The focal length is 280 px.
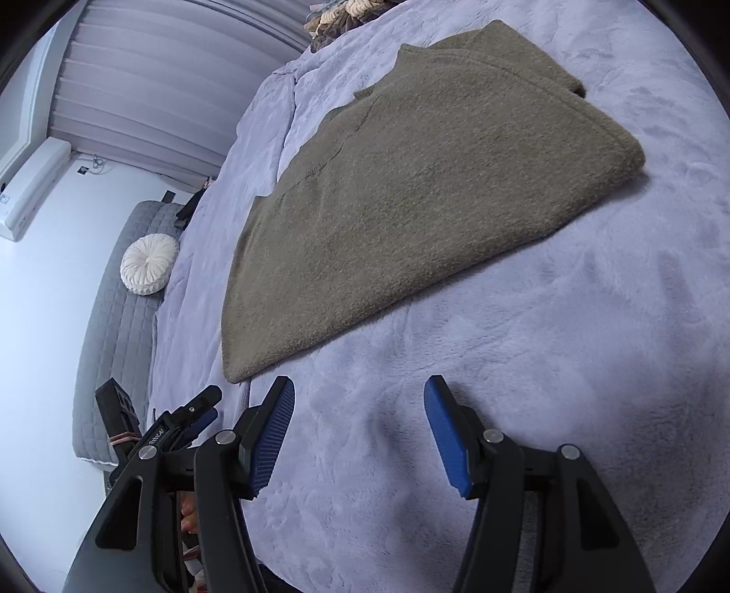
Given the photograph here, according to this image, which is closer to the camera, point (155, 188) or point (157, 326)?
point (157, 326)

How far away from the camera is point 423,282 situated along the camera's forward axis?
0.14 m

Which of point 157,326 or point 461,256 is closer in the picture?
point 461,256

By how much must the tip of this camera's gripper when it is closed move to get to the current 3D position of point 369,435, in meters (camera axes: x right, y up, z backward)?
(0.006, -0.033, -0.016)

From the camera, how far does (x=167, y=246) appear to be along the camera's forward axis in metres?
1.22

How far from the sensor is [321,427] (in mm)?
176

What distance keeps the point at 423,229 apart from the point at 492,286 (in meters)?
0.06

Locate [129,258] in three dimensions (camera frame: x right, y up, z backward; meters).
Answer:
(-1.208, 0.276, -1.107)

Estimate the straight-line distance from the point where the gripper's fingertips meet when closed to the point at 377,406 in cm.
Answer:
2.8

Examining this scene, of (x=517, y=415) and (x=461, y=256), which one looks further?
(x=461, y=256)

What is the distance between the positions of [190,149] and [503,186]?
2.30 meters

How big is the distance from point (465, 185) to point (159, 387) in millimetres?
1091

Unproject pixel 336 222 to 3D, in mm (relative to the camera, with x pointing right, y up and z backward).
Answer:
(-17, 71, -218)

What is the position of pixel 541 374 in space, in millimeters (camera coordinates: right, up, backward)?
(71, -25, -90)

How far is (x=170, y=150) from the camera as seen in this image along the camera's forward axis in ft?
5.05

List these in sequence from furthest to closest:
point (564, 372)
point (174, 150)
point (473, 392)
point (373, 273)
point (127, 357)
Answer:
point (174, 150)
point (127, 357)
point (373, 273)
point (473, 392)
point (564, 372)

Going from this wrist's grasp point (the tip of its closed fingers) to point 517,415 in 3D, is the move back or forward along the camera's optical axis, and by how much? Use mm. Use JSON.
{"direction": "back", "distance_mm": 37}

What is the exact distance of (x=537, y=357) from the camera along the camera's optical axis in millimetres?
93

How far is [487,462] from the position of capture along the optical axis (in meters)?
0.07

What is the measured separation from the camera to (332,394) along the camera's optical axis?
179mm

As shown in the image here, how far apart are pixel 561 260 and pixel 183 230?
5.866 ft

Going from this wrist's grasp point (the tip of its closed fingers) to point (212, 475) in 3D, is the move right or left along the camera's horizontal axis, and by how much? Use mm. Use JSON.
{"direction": "left", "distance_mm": 40}

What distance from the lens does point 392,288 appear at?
0.525 ft

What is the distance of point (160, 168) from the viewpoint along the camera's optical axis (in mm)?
1664

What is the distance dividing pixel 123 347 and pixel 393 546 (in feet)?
4.81

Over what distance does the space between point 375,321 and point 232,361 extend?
222 millimetres

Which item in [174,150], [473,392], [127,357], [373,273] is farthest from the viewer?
[174,150]
